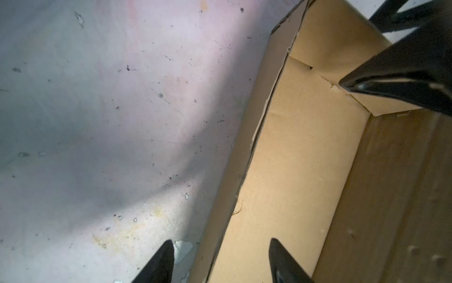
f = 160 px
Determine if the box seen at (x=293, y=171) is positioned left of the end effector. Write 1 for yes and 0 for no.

0

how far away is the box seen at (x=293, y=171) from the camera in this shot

About 6.6 in

